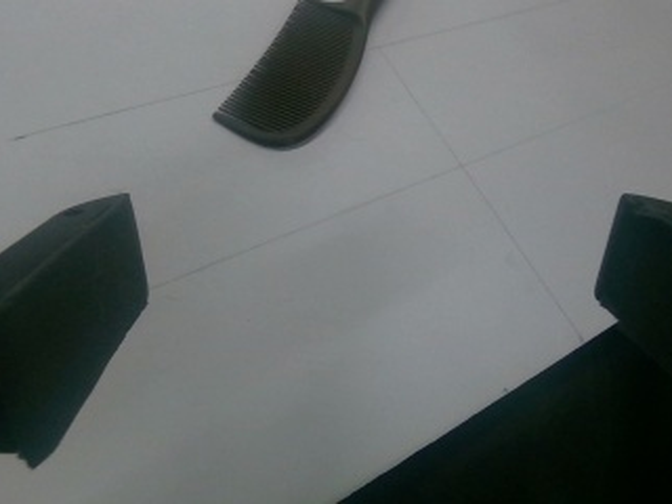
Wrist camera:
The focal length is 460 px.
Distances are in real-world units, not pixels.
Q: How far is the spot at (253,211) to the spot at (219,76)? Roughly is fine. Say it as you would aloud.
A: eight centimetres
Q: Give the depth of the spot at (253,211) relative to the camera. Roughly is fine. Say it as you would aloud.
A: twenty-one centimetres
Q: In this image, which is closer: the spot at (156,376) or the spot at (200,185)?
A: the spot at (156,376)
